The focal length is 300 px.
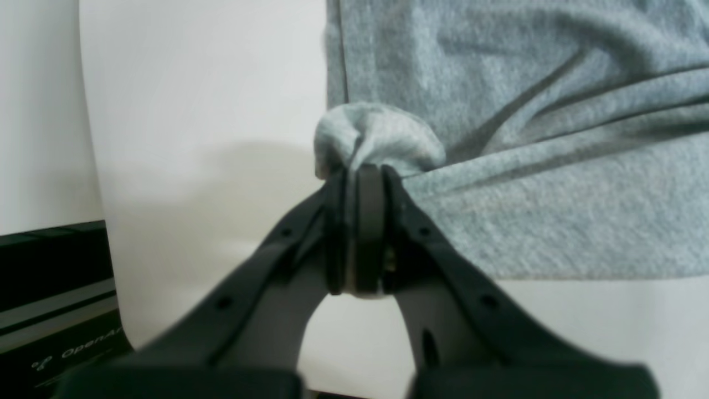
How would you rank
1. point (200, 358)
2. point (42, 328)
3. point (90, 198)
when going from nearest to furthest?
point (200, 358) → point (90, 198) → point (42, 328)

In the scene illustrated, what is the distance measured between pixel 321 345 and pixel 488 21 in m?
0.24

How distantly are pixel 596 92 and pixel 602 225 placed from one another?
67mm

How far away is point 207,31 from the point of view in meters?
0.26

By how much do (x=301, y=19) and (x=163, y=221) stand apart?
227mm

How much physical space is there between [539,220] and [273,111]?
198mm

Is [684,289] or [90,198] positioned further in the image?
[90,198]

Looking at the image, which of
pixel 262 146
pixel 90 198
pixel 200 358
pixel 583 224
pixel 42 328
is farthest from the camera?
pixel 42 328

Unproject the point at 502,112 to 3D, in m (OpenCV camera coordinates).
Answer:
(0.079, -0.050, 0.167)

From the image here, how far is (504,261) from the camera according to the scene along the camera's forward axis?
16.1 cm

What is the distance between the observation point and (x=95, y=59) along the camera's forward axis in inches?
12.47

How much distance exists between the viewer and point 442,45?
17.6 centimetres

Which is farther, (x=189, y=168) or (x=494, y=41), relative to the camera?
(x=189, y=168)

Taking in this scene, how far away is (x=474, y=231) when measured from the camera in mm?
162

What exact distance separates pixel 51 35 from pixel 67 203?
0.20m

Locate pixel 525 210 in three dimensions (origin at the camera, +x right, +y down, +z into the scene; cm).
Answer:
(8.5, 0.4, 15.5)

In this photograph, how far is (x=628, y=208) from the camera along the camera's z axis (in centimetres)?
14.7

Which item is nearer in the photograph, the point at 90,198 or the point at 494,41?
the point at 494,41

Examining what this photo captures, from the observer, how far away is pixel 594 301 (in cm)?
16.6

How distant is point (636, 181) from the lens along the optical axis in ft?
0.48

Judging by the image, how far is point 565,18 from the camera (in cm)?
15.0

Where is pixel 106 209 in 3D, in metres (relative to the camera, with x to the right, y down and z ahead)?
(-0.279, 0.008, 0.327)

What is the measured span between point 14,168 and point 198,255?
0.30m
